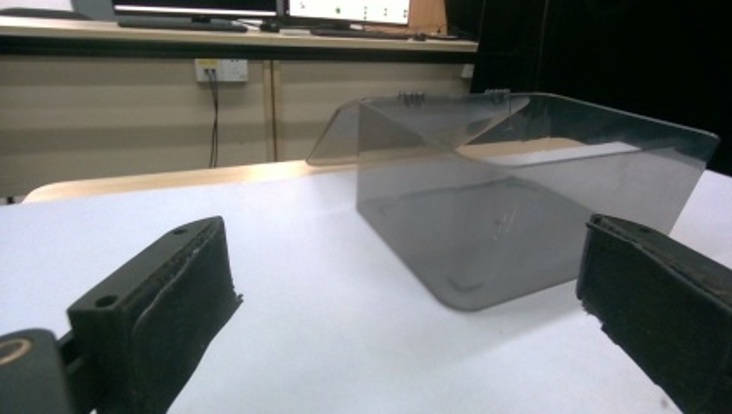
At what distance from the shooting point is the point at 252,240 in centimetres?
28.8

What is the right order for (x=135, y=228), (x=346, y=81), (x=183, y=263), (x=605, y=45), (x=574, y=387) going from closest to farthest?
1. (x=183, y=263)
2. (x=574, y=387)
3. (x=135, y=228)
4. (x=605, y=45)
5. (x=346, y=81)

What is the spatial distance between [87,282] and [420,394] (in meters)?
0.21

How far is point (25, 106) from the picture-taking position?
43.26 inches

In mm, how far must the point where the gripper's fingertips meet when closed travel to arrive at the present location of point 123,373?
75

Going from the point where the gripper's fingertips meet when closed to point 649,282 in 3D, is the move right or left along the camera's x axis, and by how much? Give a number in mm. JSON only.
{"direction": "right", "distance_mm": 46}

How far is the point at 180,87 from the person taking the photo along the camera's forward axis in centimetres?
125.8

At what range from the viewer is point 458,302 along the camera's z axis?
0.23m

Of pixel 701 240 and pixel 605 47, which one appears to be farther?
pixel 605 47

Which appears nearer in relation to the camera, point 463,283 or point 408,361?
point 408,361

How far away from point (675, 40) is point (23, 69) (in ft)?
6.07

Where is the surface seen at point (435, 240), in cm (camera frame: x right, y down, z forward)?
(4.3, 2.0, 23.2)

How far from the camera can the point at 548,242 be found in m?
0.23

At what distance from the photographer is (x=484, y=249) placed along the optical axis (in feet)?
0.70

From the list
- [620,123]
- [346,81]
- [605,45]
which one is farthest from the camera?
[346,81]

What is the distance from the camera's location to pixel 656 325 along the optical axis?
7.2cm

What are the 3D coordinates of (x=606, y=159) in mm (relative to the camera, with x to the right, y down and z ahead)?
(141, -28, 218)

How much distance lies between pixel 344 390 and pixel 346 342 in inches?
1.19

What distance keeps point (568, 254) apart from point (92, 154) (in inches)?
57.13

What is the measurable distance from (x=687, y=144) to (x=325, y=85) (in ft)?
4.55

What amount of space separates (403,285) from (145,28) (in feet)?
4.77

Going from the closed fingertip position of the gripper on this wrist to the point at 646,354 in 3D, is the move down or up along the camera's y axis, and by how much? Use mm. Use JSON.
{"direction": "down", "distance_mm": 22}

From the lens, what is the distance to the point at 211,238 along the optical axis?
0.08m

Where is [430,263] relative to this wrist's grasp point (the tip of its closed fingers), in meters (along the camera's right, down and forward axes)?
(0.032, 0.028, 0.128)

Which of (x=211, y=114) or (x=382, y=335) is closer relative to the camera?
(x=382, y=335)

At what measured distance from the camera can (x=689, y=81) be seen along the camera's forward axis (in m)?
1.04

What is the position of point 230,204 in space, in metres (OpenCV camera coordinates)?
(-0.122, -0.003, 0.336)
